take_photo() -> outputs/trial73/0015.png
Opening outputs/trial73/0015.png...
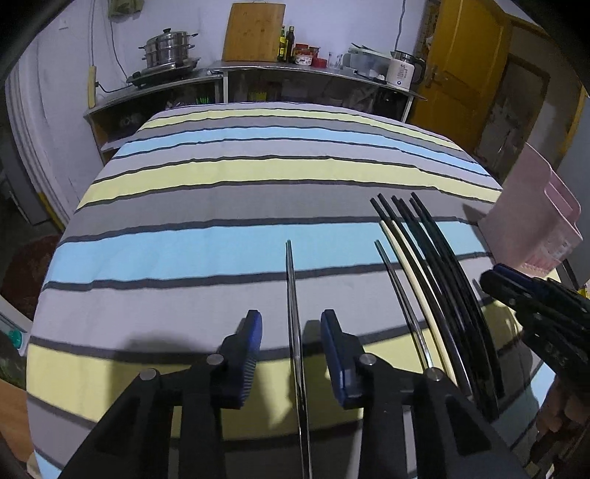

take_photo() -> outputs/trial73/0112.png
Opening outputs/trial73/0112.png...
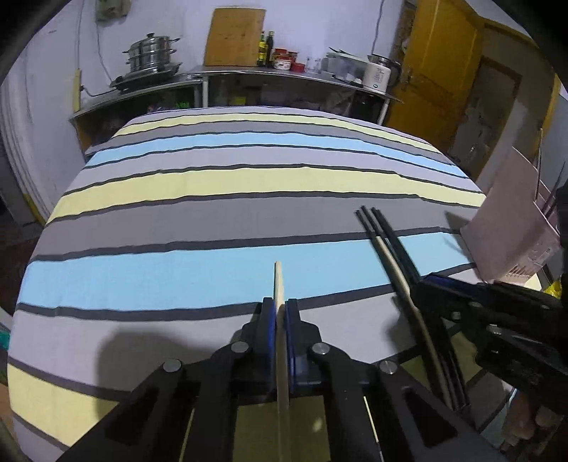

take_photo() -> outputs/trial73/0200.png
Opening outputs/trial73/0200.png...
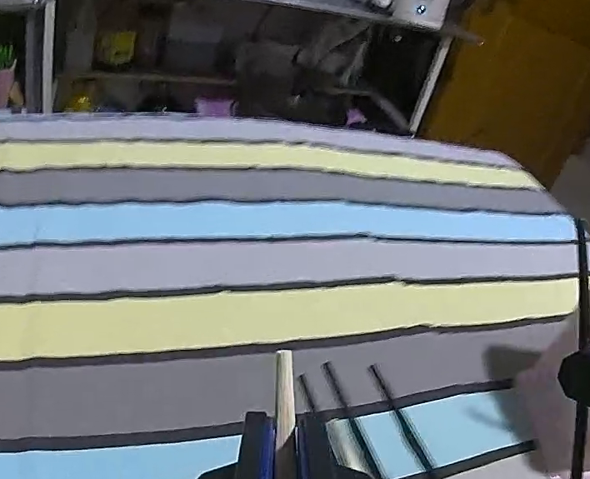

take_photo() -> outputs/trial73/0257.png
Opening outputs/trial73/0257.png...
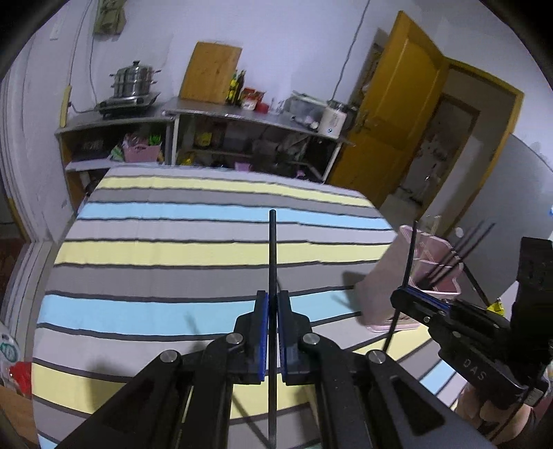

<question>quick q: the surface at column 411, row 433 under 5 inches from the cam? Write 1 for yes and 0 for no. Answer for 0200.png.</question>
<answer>0</answer>
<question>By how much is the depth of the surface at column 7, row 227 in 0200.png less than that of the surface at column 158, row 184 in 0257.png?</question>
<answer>2.4 inches</answer>
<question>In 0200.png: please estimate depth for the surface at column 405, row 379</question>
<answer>12.4 inches</answer>
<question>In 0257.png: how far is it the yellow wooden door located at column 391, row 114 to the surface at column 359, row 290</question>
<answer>62.3 inches</answer>
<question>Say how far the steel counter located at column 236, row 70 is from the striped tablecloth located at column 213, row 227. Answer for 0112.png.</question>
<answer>40.9 inches</answer>
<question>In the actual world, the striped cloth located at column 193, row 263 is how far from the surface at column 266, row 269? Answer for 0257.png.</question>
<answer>4.3 inches</answer>
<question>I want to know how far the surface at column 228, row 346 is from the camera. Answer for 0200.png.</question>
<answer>11.9 inches</answer>
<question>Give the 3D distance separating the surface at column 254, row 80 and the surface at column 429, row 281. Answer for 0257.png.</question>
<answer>60.6 inches</answer>
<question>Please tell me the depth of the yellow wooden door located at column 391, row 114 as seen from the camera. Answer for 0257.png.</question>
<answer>48.5 inches</answer>
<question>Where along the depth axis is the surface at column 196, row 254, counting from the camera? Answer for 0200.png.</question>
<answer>14.2 inches</answer>
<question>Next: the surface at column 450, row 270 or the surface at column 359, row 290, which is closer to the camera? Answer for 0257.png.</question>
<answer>the surface at column 450, row 270</answer>
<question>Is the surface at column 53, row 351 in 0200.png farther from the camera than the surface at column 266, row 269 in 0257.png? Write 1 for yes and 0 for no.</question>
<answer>0</answer>
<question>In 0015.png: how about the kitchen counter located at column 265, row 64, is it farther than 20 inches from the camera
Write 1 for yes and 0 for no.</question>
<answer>1</answer>
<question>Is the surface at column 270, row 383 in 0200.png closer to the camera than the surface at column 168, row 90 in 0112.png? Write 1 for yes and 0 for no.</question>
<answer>1</answer>
